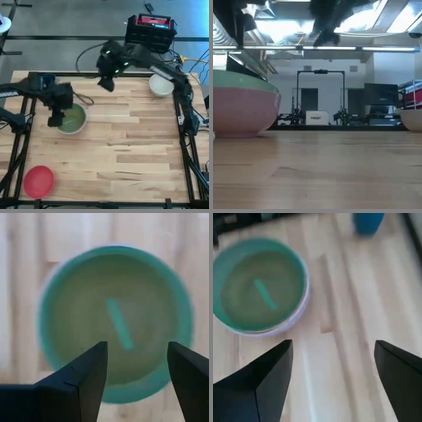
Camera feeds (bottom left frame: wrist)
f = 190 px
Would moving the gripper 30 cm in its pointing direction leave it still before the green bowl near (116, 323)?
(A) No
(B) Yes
A
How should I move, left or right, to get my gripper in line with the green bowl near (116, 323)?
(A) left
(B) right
A
